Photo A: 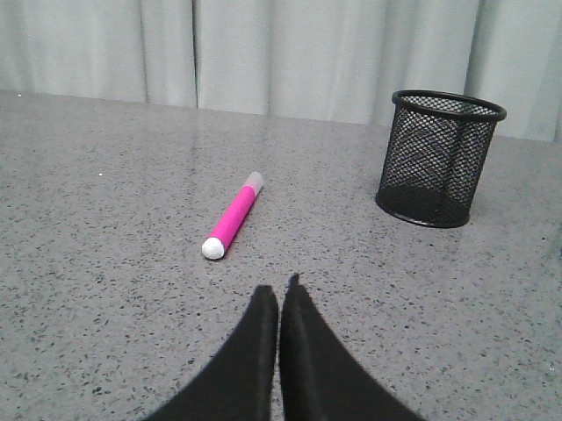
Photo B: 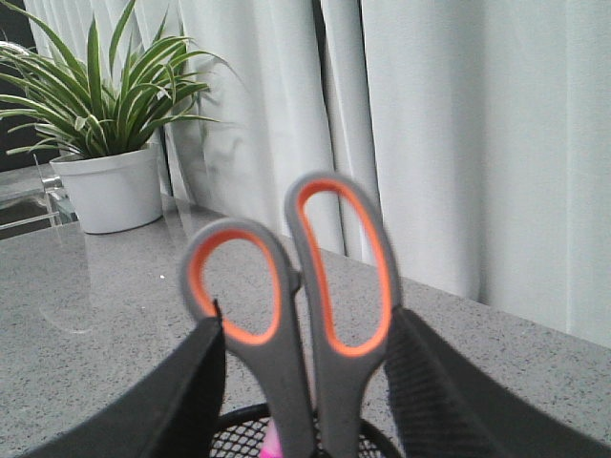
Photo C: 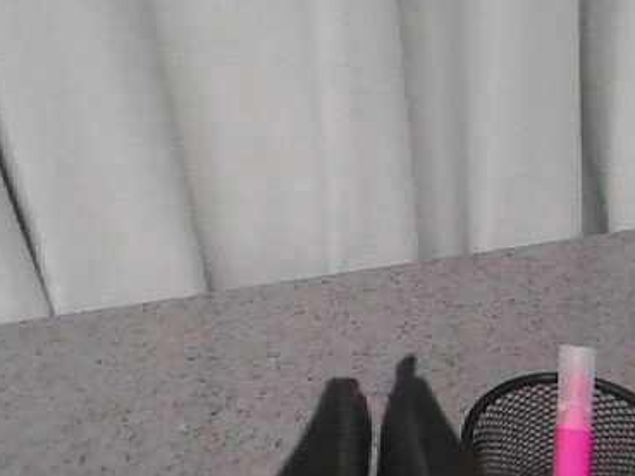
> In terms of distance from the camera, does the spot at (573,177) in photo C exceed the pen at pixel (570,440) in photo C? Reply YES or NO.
YES
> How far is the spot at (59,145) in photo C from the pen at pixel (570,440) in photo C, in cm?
35.7
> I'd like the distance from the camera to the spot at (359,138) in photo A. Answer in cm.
58.9
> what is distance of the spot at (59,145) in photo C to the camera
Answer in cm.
53.9
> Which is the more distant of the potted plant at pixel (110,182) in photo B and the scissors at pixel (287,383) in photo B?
potted plant
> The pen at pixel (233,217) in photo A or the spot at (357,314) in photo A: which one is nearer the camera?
spot at (357,314) in photo A
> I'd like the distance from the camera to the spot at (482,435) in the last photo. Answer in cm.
36.5
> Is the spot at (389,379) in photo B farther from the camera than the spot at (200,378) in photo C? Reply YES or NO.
NO
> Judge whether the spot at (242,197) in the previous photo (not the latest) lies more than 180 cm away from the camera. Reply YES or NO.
NO
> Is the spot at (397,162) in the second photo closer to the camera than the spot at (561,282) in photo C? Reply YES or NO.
YES
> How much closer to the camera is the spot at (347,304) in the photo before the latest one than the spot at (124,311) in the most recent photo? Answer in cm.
15.4
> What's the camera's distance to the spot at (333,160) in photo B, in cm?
57.3
